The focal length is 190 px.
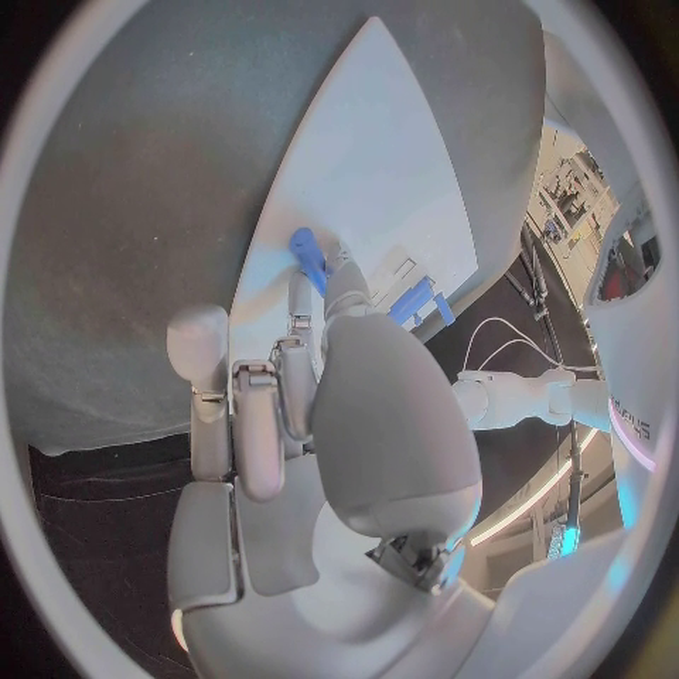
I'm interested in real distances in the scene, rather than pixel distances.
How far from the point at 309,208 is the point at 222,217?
0.143 ft

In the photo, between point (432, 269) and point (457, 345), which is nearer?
point (432, 269)

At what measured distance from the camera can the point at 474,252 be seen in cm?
23.6

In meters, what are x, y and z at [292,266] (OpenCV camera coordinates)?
(-0.026, -0.037, 0.117)

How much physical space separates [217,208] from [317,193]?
0.161 feet

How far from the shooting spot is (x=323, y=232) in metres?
0.11

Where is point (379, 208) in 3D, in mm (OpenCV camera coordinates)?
(30, -67, 109)

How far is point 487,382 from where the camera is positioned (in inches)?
13.61

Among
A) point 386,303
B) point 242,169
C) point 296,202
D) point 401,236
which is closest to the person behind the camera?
point 242,169

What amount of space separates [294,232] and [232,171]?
0.04 m

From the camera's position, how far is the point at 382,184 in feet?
0.31

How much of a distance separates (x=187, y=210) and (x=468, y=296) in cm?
62.8

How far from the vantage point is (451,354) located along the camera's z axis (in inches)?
28.10

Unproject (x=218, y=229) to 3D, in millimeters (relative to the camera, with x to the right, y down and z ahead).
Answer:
(-57, -44, 80)

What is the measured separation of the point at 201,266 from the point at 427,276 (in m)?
0.19

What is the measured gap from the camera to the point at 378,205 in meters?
0.11

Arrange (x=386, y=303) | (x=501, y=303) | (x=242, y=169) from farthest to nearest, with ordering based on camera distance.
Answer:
(x=501, y=303), (x=386, y=303), (x=242, y=169)

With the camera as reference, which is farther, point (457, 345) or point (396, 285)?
point (457, 345)

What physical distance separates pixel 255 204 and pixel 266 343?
0.367 feet

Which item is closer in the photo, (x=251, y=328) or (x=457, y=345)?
(x=251, y=328)

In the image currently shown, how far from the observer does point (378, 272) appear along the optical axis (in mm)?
162

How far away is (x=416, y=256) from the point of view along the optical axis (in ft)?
0.56

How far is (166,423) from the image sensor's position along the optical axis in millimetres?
221
